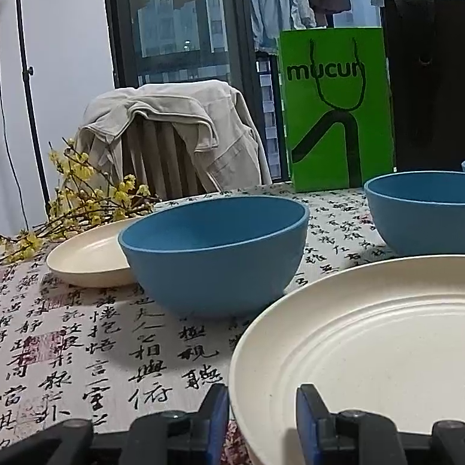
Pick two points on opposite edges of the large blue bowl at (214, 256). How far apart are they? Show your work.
Physical size ≈ 12.6 cm
Edges: (129, 264), (302, 250)
Size in the image = √((302 - 129)² + (264 - 250)²) = 174 px
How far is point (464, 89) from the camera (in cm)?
64.4
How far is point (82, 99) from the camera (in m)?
1.734
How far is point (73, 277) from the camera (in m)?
0.419
